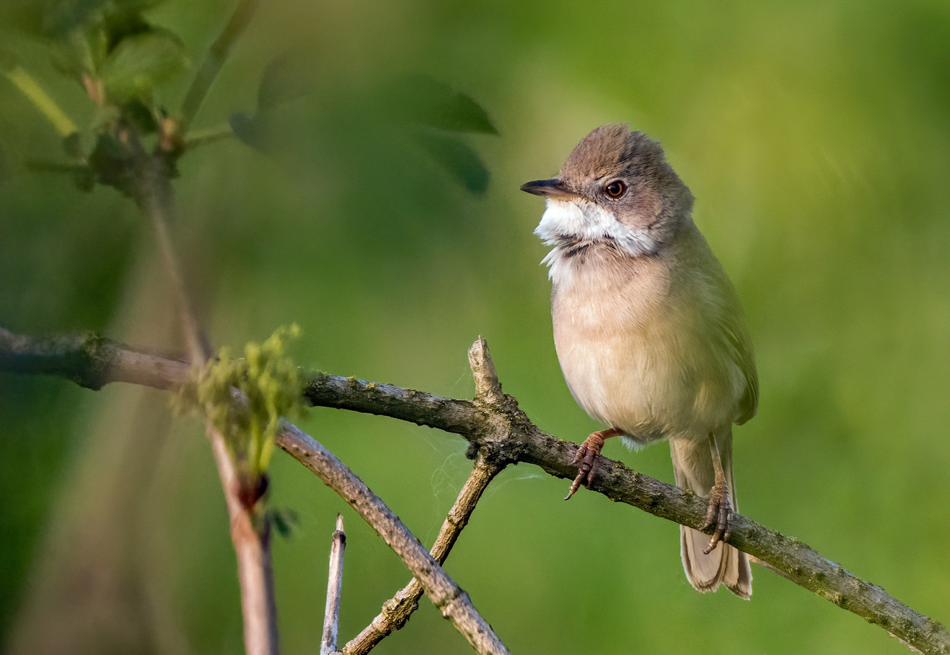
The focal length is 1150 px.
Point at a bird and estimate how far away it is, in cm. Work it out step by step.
Location: (650, 329)
Opposite edges: (593, 131), (737, 595)
Size in the image = √((737 − 593)² + (595 − 131)²) = 486 px
Physical size ≈ 11.5 cm
Depth = focal length × physical size ÷ size in the image = 1150 × 11.5 ÷ 486 = 27.2 cm
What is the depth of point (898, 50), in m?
0.322
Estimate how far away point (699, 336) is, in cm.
26.9
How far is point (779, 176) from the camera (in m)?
0.316
